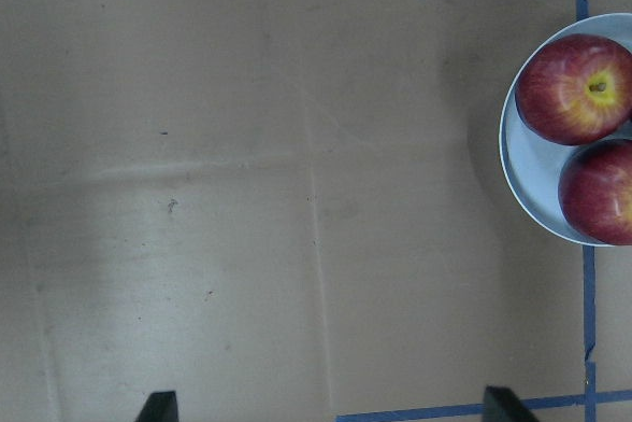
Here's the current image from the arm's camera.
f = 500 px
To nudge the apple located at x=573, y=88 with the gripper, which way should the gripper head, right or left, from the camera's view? right
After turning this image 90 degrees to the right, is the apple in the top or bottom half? bottom
